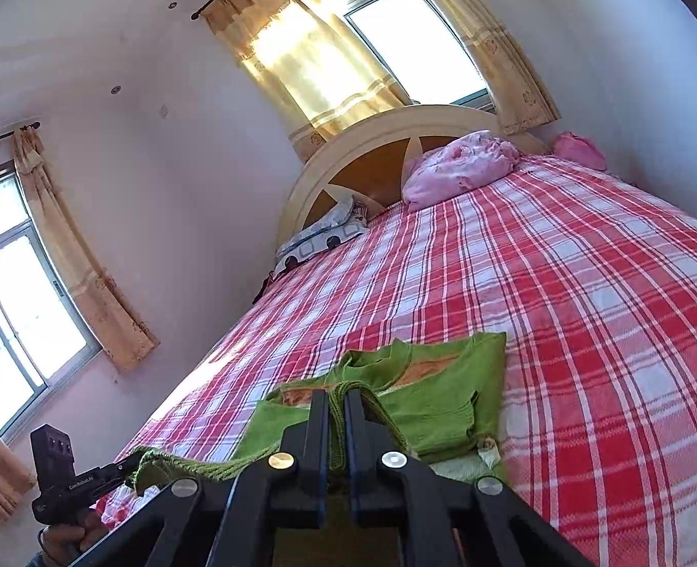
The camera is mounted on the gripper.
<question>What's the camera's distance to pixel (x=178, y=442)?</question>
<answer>I'd estimate 0.590 metres.</answer>
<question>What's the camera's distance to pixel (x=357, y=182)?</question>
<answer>I'd estimate 1.787 metres.</answer>
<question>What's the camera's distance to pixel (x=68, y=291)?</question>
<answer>I'd estimate 1.204 metres.</answer>
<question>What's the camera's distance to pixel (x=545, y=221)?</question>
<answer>I'd estimate 0.599 metres.</answer>
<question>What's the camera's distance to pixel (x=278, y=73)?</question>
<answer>I'd estimate 1.599 metres.</answer>
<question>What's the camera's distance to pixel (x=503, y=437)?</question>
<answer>I'd estimate 0.249 metres.</answer>
